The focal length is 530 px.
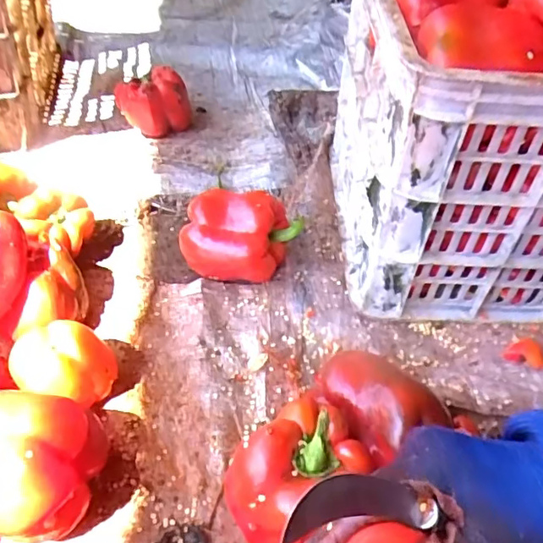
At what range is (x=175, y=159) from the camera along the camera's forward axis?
0.784 m

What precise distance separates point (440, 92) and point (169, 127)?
51.0 cm

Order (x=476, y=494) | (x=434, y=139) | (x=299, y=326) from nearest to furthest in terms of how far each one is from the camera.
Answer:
(x=476, y=494) < (x=434, y=139) < (x=299, y=326)

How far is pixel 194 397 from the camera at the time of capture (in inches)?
20.02

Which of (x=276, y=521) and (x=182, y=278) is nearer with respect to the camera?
(x=276, y=521)

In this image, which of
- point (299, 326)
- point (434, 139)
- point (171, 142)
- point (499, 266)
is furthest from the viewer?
point (171, 142)

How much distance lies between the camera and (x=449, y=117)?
0.398 m

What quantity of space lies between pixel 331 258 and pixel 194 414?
0.256 metres

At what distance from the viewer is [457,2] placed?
0.426 m

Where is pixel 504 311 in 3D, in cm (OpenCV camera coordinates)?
(25.4, 4.4, 58.1)

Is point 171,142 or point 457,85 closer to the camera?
point 457,85

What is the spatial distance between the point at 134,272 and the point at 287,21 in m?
0.774

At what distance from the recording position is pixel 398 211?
481 millimetres

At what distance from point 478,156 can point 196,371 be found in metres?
0.322

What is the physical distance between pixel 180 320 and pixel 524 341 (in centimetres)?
36.1

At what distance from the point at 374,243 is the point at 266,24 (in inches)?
30.78

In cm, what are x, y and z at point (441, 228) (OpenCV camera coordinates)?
(15.6, -3.9, 49.0)

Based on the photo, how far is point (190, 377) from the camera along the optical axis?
0.524 metres

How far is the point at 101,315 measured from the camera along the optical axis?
22.25 inches

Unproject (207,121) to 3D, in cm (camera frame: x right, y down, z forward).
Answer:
(-10.4, -24.4, 86.5)

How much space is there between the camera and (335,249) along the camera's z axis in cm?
65.8

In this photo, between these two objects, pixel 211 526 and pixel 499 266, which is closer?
pixel 211 526

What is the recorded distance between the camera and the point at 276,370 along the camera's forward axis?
51.6cm
